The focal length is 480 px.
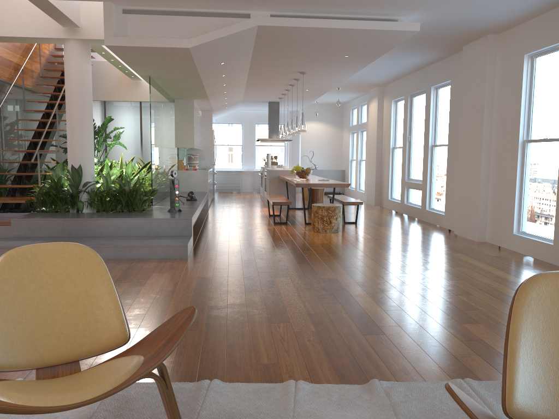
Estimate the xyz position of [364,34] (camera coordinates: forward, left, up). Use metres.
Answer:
(5.57, -0.98, 2.01)

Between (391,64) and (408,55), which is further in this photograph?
(391,64)

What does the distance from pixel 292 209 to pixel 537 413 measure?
8882 mm

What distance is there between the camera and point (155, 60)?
19.3 feet

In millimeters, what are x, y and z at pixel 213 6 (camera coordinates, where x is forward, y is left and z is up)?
(5153, 700, 2165)

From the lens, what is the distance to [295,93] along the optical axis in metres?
10.8

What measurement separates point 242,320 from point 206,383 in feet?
3.17

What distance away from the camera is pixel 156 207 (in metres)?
7.08

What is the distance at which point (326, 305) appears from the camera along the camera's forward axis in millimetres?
3669

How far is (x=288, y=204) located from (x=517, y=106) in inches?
142

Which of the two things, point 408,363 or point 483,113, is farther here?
point 483,113

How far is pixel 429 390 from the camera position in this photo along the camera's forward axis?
234 cm

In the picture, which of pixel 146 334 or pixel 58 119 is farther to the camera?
pixel 58 119

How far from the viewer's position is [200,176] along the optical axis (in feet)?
33.1

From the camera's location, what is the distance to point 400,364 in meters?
2.64

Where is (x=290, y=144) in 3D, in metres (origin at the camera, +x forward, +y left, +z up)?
(15.22, -0.35, 2.05)

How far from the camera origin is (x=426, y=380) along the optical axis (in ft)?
8.04

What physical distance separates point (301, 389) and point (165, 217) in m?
3.97

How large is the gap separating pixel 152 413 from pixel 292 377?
722 millimetres

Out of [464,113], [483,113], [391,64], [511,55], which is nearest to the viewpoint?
[511,55]

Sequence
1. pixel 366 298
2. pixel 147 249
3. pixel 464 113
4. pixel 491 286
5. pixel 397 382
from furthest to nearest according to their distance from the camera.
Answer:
pixel 464 113, pixel 147 249, pixel 491 286, pixel 366 298, pixel 397 382

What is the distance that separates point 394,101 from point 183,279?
7406mm

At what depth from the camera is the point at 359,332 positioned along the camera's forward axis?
312cm
